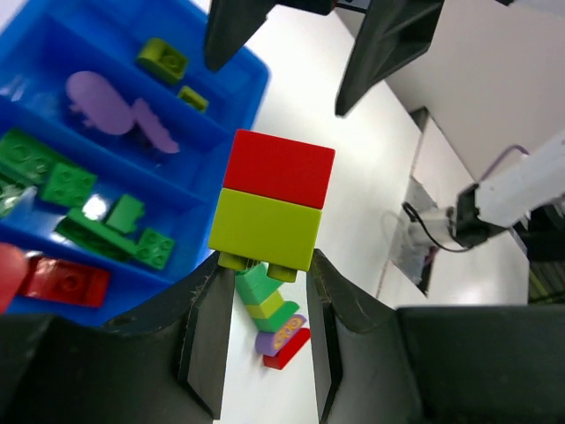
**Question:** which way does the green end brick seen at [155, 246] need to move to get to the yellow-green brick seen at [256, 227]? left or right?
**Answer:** Right.

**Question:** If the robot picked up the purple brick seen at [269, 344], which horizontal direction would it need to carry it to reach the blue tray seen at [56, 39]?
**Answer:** Left.

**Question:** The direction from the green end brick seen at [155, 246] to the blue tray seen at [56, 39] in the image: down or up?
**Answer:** Up.

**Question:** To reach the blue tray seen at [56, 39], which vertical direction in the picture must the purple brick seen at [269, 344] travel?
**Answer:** Up.

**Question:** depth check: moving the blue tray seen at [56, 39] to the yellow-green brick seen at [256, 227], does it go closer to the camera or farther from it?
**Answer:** Closer.

